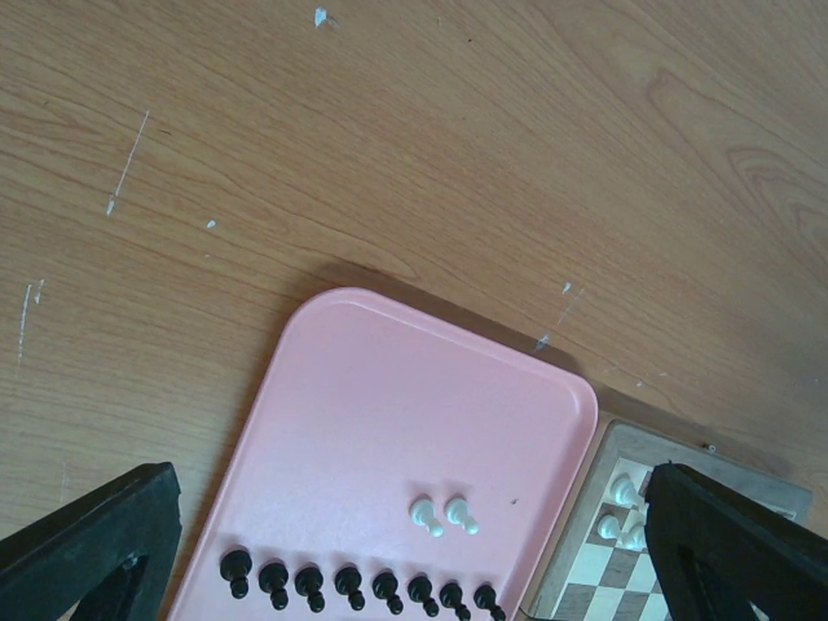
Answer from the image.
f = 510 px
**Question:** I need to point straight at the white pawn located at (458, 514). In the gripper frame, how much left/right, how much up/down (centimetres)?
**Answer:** The alignment correction needed for the white pawn located at (458, 514) in the tool frame is 2.9 centimetres right and 17.1 centimetres down.

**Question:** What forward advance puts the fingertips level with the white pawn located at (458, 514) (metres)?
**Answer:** Approx. 0.158 metres.

